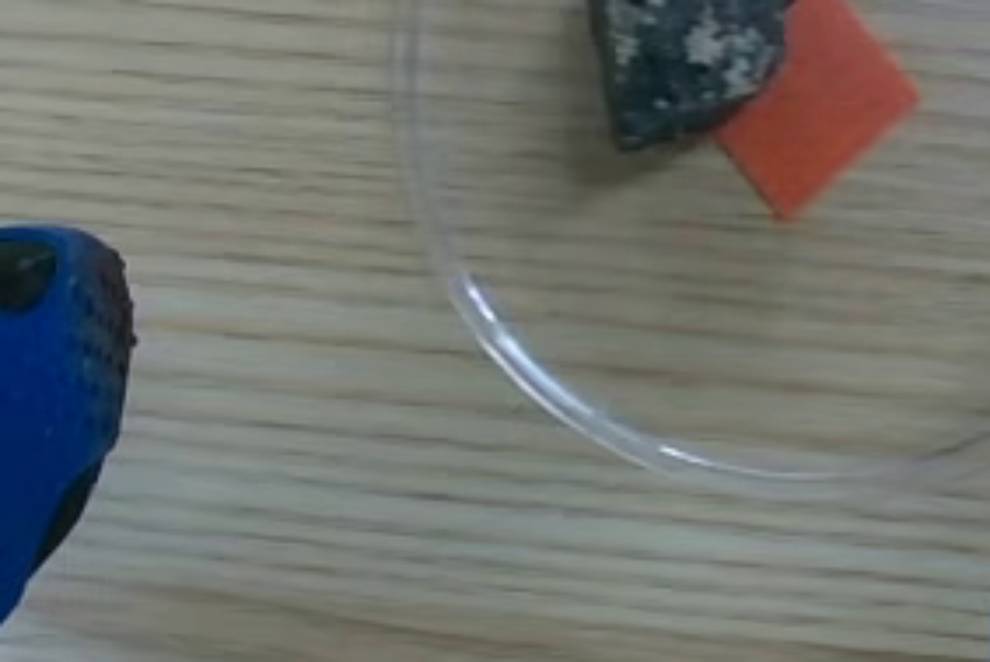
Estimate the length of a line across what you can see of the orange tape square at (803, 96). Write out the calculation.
Physical size ≈ 2.1 cm
Edge pixels: (731, 161), (873, 35)
Size in the image = sqrt((873 - 731)^2 + (161 - 35)^2) = 190 px
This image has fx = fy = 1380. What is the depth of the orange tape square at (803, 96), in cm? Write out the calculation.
Distance = focal length * physical size / size in the image = 1380 * 2.1 / 190 = 15.3 cm
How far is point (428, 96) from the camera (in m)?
0.161
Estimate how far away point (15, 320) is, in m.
0.097
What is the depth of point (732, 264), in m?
0.159
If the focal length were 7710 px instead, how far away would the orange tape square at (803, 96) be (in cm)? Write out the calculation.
Distance = focal length * physical size / size in the image = 7710 * 2.1 / 190 = 85.2 cm
